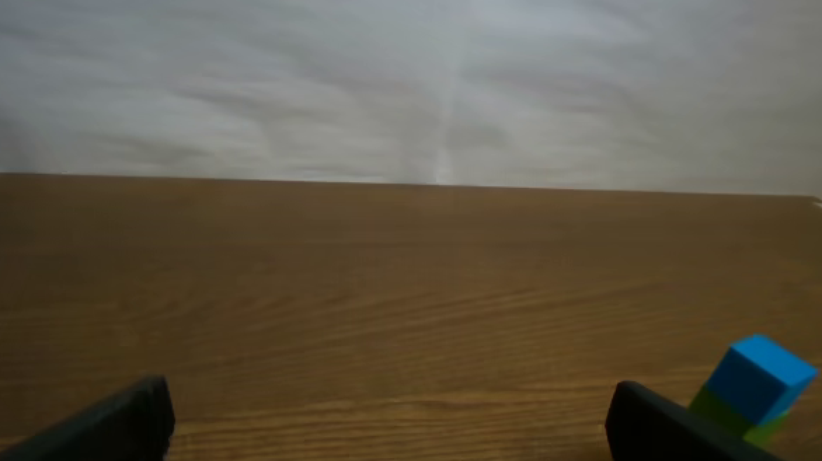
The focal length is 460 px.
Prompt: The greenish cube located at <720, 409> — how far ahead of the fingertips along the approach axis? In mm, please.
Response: 115

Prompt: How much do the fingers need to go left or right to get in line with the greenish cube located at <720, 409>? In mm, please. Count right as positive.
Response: 181

